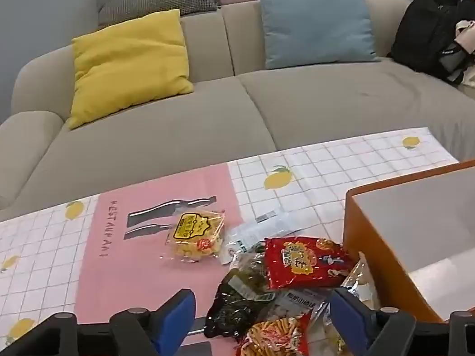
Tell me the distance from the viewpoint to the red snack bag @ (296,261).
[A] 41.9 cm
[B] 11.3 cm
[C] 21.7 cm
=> A
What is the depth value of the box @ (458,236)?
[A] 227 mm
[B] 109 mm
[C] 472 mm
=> C
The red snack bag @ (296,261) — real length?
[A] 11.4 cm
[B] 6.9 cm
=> A
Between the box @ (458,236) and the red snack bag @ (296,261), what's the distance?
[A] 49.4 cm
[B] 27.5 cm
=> B
